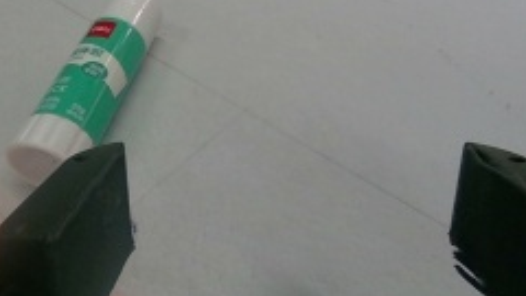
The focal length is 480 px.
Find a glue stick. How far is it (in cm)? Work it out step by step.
Position in the image: (71, 119)
Opposite edges: (62, 69), (118, 107)
Apparent size = √((118 - 62)² + (107 - 69)²) = 68 px
Physical size ≈ 2.4 cm
Depth = focal length × physical size / apparent size = 480 × 2.4 / 68 = 16.9 cm
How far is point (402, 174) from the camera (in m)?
0.17
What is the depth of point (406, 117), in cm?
19.3
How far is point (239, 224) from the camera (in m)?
0.16
